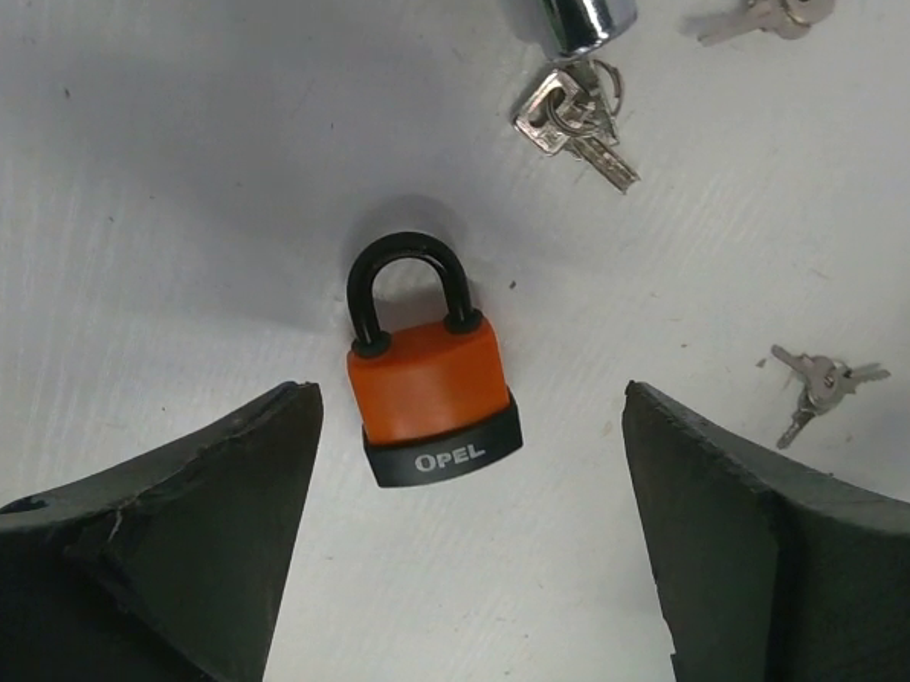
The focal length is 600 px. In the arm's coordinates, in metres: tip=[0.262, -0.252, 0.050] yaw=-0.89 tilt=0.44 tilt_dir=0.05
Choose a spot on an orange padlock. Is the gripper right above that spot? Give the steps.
Orange padlock: pixel (438, 408)
Spot straight below the gripper: (455, 364)
Error right in the picture ≈ -0.005 m
Error up in the picture ≈ -0.013 m
Picture right, in the arm's axes = (cos(yaw), sin(yaw)) = (cos(-0.89), sin(-0.89)) = (0.629, -0.777)
Picture up, in the arm's axes = (-sin(yaw), cos(yaw)) = (0.777, 0.629)
Move = error right × picture right + error up × picture up = -0.005 × (0.629, -0.777) + (-0.013) × (0.777, 0.629) = (-0.013, -0.004) m
New position = tip + move = (0.262, -0.252) + (-0.013, -0.004) = (0.249, -0.256) m
Length of the move = √((-0.013)² + (-0.004)²) = 0.014 m
Lined up (within 0.02 m)? 0.014 < 0.02, so yes
